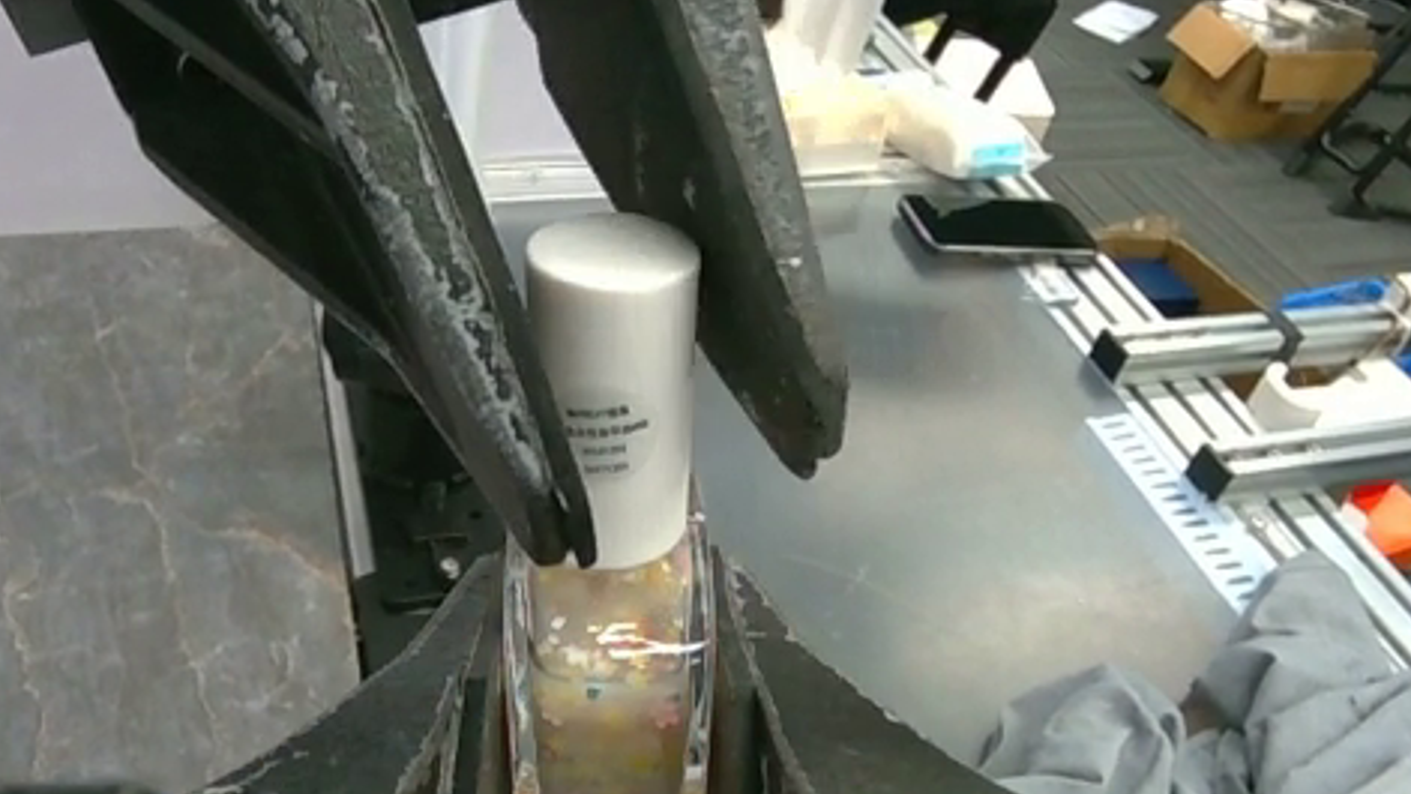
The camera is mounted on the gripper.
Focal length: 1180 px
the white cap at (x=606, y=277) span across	1.2 cm
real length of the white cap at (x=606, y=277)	3.2 cm
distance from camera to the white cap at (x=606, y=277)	9.7 cm
